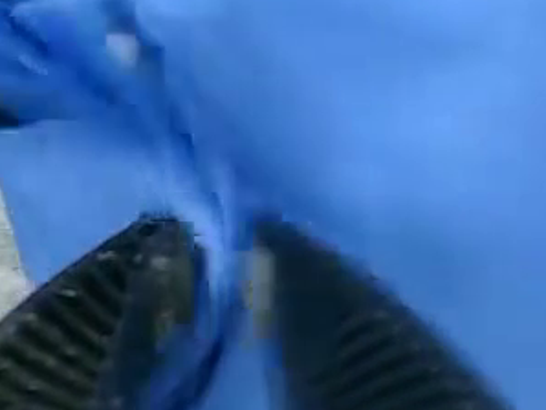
The surface at [52, 301] is how far from the camera? (Unit: millimeters) Answer in JSON.
Answer:
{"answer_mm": 109}
I'd like the distance from the camera to the surface at [220, 8]. (Unit: millimeters) Answer in JSON.
Answer:
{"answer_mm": 146}
please estimate depth for the surface at [127, 282]
(Unit: millimeters) Answer in JSON.
Answer:
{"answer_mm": 115}
which one closer to camera, the surface at [356, 343] or the surface at [176, 121]? Answer in JSON.
Answer:
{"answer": "surface at [356, 343]"}
Measure the surface at [176, 121] to the surface at [457, 145], straight line. (Unit: millimeters) Answer in JSON.
Answer:
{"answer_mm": 53}
What's the range from the camera to the surface at [497, 187]? (Unit: millimeters) Answer in JSON.
Answer:
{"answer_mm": 164}
